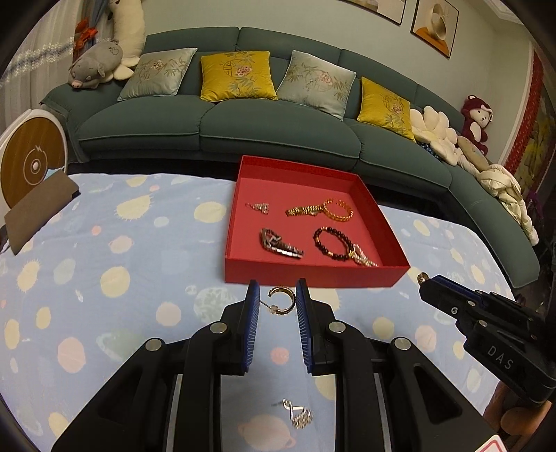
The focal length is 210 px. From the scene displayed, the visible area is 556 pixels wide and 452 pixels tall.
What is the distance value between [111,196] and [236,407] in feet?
1.232

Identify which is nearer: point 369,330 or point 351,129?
point 369,330

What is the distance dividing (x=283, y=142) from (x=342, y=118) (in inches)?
21.25

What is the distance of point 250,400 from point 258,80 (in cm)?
127.3

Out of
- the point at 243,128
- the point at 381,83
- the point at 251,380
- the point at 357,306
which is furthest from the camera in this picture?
the point at 381,83

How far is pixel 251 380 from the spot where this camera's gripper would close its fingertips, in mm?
116

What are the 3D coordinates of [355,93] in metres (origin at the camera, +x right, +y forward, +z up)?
(0.493, 1.114, 0.904)

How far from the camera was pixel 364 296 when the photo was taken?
26.5cm

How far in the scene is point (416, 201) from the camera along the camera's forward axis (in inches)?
51.70

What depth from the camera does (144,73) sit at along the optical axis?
79.8 cm

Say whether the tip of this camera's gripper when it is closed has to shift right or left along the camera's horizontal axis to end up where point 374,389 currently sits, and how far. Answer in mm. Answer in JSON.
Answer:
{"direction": "right", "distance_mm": 27}

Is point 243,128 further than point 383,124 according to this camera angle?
No

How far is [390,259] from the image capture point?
0.295 m

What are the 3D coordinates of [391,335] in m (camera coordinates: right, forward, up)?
(0.143, 0.226, -0.130)

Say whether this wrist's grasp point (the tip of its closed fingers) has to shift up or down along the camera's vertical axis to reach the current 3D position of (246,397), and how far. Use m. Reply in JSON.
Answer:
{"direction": "down", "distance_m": 0.118}

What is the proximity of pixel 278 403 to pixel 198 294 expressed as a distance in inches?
5.74

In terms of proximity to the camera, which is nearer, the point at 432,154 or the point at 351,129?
the point at 351,129

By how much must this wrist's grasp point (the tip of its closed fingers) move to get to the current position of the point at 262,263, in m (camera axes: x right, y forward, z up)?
(-0.017, 0.087, 0.004)

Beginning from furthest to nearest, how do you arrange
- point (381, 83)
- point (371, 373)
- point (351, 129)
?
point (381, 83)
point (351, 129)
point (371, 373)

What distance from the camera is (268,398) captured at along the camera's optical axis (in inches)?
6.27

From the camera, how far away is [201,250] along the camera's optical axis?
0.269m

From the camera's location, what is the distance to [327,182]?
423mm

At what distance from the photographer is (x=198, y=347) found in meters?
0.064

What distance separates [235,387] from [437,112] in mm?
2118

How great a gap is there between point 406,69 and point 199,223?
1.930 meters

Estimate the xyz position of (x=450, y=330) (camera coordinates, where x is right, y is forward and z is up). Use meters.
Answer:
(0.274, 0.237, -0.154)

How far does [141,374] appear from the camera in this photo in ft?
0.152
